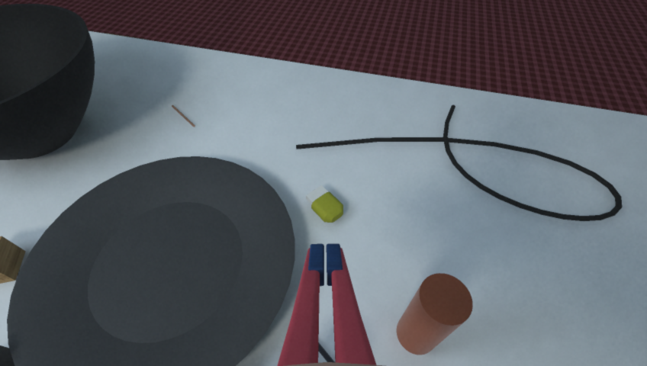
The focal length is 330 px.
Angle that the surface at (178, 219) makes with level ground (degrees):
0 degrees
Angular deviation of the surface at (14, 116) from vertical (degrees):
16 degrees
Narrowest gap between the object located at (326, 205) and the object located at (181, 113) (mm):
195 mm
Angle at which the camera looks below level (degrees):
52 degrees
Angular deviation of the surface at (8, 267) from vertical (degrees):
0 degrees
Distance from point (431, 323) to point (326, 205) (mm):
164 mm
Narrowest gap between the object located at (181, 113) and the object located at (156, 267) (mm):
74 mm
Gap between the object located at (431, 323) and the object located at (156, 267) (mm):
97 mm
